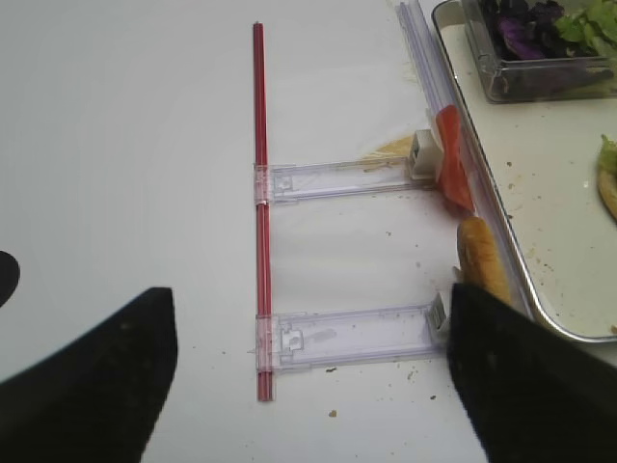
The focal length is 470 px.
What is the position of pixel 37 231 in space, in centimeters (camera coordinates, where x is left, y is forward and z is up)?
(22.6, 39.5, -1.9)

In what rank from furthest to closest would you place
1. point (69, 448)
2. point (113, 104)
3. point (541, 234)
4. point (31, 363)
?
point (113, 104) > point (541, 234) > point (31, 363) > point (69, 448)

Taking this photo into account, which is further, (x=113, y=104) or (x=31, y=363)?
(x=113, y=104)

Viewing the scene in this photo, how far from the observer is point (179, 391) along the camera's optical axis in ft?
1.04

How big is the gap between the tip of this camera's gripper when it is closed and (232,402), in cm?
22.1

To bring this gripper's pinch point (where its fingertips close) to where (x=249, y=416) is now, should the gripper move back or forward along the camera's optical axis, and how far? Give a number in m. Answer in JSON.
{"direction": "forward", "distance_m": 0.186}

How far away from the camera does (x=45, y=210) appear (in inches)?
16.00

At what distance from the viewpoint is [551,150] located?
1.342 feet

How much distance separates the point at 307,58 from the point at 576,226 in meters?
0.30

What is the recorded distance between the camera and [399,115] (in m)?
0.45

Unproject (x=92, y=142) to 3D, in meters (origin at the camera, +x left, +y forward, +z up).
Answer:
(0.205, 0.448, 0.063)

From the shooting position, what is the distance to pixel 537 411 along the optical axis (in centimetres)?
7.8

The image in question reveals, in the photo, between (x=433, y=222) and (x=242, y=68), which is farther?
(x=242, y=68)

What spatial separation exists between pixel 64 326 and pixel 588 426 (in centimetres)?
36.2

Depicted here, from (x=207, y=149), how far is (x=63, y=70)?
206mm

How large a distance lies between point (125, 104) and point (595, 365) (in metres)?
0.47

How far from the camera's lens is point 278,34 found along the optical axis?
52.1 centimetres

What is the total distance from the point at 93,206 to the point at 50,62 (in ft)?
0.71

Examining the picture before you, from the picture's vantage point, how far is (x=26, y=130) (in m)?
0.46

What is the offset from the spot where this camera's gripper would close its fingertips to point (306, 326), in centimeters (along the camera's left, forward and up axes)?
(0.4, 21.6, -5.5)

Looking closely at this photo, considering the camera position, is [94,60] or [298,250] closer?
[298,250]

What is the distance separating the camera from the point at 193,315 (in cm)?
34.7

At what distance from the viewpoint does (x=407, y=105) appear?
17.75 inches

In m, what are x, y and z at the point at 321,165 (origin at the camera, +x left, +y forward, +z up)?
(-0.010, 0.417, 0.039)

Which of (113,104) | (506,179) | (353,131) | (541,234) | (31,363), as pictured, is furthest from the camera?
(113,104)

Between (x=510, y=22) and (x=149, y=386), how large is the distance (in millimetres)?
479

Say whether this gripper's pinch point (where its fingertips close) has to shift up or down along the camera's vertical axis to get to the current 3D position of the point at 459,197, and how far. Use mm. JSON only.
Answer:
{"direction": "up", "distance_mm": 37}
